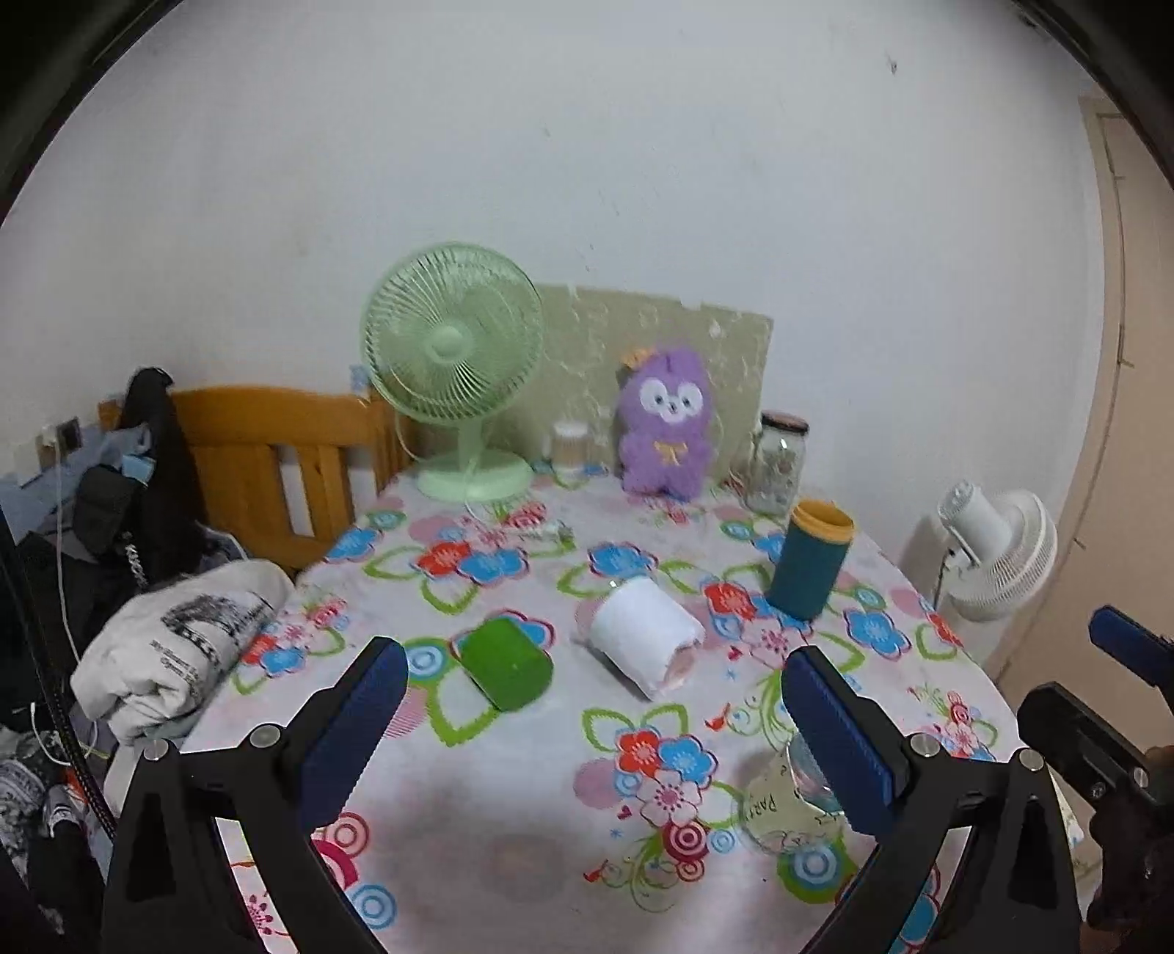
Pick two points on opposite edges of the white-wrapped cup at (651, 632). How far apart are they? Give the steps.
True span ≈ 6.2 cm
Endpoints: (619, 668), (677, 604)
Span in the image = √((677 - 619)² + (668 - 604)²) = 86 px
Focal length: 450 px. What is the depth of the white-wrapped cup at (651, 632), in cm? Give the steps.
Depth = focal length · true span / span in the image = 450 · 6.2 / 86 = 32.4 cm
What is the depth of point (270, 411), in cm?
64.6
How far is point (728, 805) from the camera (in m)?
0.233
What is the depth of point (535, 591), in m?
0.426
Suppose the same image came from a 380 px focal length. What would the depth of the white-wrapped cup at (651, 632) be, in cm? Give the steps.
Depth = focal length · true span / span in the image = 380 · 6.2 / 86 = 27.4 cm
